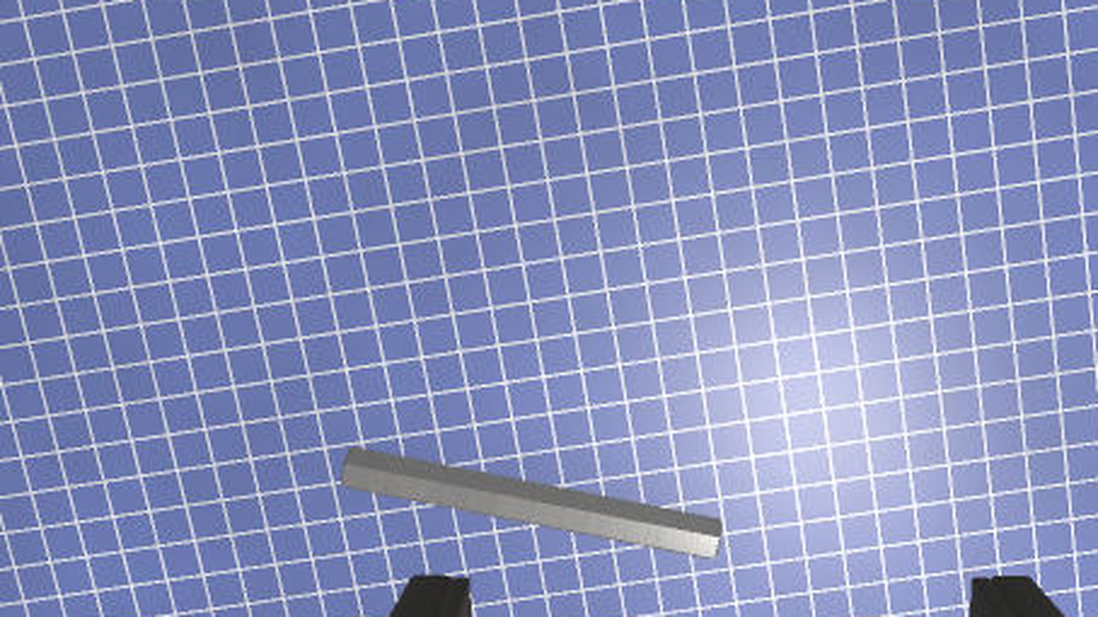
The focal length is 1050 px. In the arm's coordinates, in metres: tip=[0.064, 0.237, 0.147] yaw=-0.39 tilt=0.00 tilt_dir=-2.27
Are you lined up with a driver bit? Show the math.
Driver bit: at (530, 502)
Spot straight below the gripper: (683, 369)
Error right in the picture ≈ -0.033 m
Error up in the picture ≈ -0.027 m
Picture right, in the arm's axes = (cos(yaw), sin(yaw)) = (cos(-0.39), sin(-0.39)) = (0.925, -0.380)
Picture up, in the arm's axes = (-sin(yaw), cos(yaw)) = (0.380, 0.925)
Move = error right · picture right + error up · picture up = -0.033 · (0.925, -0.380) + (-0.027) · (0.380, 0.925) = (-0.041, -0.012) m
Goal = tip + move = (0.064, 0.237) + (-0.041, -0.012) = (0.023, 0.225) m
Distance to move = √((-0.041)² + (-0.012)²) = 0.043 m
Lined up (within 0.02 m)? 0.043 ≥ 0.02, so no
